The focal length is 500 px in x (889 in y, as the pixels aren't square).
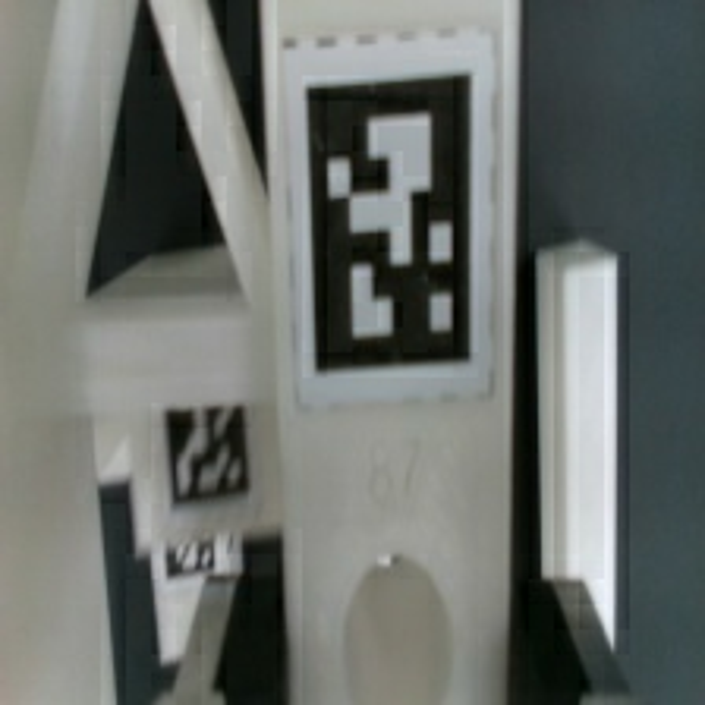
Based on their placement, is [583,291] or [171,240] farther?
[171,240]

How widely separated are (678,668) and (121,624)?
27.4cm

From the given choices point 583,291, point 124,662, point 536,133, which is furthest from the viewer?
point 124,662

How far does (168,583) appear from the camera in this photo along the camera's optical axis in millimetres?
228

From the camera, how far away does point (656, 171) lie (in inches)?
8.50

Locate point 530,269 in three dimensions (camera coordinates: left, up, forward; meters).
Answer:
(-0.077, 0.019, 0.221)

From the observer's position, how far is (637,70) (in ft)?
0.691

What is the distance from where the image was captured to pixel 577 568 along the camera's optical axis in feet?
0.677

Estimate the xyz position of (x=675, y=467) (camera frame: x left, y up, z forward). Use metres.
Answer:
(-0.148, -0.032, 0.233)

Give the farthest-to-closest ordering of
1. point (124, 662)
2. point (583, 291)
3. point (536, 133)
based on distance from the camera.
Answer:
point (124, 662), point (536, 133), point (583, 291)

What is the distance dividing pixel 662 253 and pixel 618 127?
3.8 centimetres

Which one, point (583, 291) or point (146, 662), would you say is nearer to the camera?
point (583, 291)

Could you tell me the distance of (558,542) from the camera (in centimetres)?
21.5

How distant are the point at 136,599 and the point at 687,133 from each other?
0.276 meters

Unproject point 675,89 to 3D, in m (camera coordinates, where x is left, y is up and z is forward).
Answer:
(-0.135, 0.062, 0.212)

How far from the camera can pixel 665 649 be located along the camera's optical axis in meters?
0.245

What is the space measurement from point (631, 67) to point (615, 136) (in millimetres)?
17

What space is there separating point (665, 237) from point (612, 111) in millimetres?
40

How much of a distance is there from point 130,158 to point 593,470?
0.205 m

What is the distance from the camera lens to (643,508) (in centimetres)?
23.5

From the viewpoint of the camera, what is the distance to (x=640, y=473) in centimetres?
23.3

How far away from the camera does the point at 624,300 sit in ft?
0.731

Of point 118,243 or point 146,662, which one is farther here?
point 146,662
